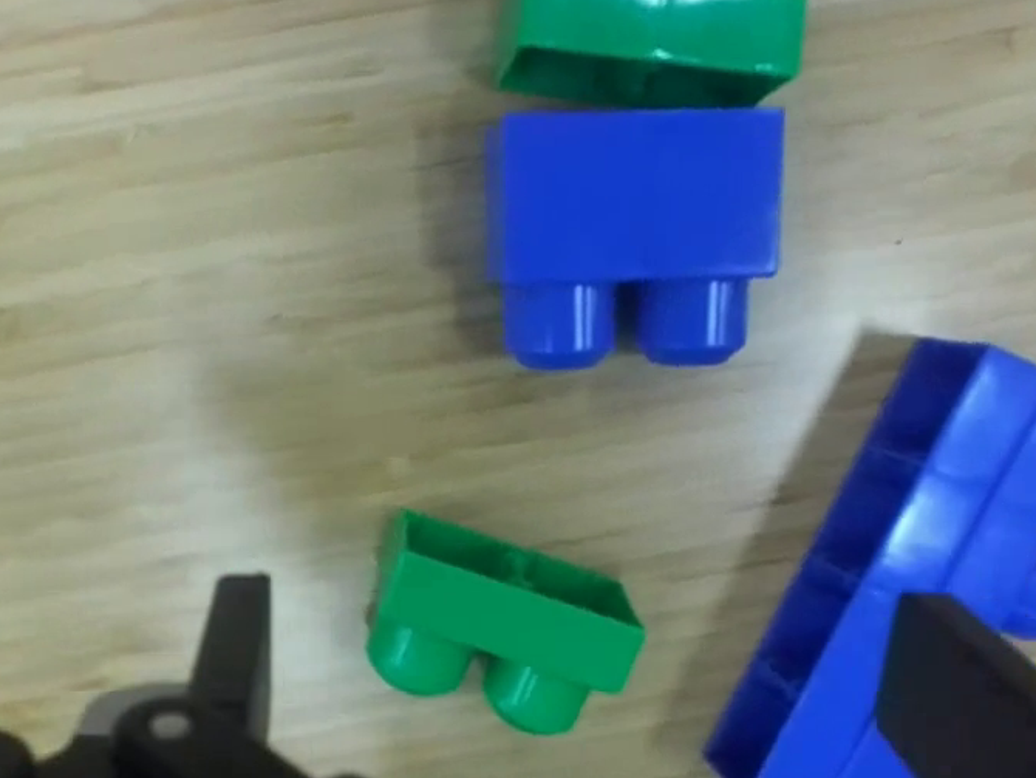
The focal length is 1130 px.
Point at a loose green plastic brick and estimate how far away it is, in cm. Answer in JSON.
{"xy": [653, 33], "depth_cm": 24.7}
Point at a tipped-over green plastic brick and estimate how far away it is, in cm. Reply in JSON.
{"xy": [506, 613], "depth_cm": 26.9}
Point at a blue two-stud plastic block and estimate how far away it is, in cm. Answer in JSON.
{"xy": [639, 203], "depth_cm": 25.5}
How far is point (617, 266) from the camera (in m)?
0.258
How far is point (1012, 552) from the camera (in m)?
0.272
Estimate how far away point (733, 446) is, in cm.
29.8
